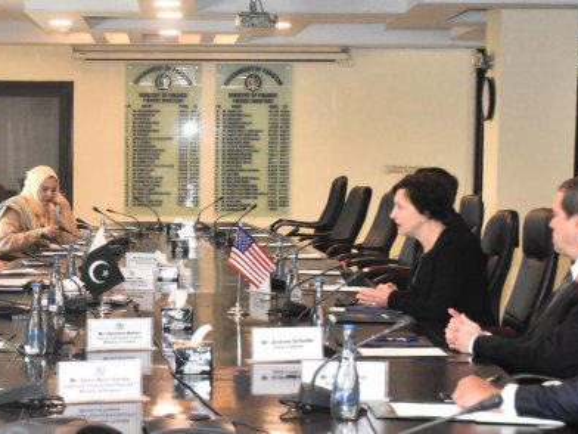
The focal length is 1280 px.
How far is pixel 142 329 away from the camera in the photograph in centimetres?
366

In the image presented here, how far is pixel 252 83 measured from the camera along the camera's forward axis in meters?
12.8

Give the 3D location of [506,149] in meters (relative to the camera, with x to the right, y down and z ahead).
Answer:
(1.58, -0.49, 9.50)

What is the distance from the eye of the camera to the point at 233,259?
4.87 meters

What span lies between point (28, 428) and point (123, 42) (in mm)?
10316

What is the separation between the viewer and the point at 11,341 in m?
3.74

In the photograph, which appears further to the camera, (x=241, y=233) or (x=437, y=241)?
(x=241, y=233)

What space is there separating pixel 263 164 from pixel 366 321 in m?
8.51

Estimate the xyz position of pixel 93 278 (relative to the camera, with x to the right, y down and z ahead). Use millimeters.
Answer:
(-678, 213, 4405)

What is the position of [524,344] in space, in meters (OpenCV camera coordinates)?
(0.63, 0.35, 3.52)

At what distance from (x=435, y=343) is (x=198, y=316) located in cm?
89

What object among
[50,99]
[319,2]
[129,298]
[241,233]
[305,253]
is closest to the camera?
[129,298]

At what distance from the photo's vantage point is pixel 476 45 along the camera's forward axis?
12.5 m

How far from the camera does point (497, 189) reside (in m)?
9.52

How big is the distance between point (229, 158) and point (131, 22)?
260 cm

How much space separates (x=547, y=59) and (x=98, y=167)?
5.05 metres

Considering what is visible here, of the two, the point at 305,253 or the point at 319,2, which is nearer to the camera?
the point at 305,253

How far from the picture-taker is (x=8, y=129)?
1268cm

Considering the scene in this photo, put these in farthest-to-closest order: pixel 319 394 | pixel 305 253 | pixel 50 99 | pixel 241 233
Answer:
pixel 50 99 → pixel 305 253 → pixel 241 233 → pixel 319 394

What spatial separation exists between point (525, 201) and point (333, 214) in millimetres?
1641

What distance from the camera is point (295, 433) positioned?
2.59 m

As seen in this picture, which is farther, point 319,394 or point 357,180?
point 357,180

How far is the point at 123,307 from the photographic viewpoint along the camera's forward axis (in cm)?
465
